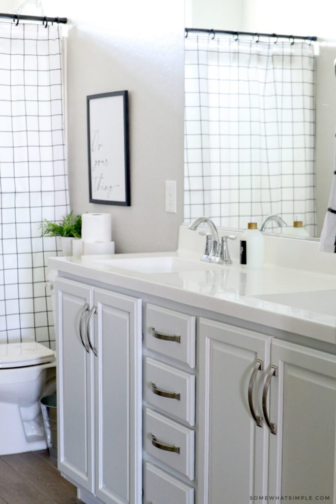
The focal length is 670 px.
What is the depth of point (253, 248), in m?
2.201
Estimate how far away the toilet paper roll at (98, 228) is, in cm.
298.4
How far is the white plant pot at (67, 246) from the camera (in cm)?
317.4
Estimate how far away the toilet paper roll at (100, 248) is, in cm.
296.3
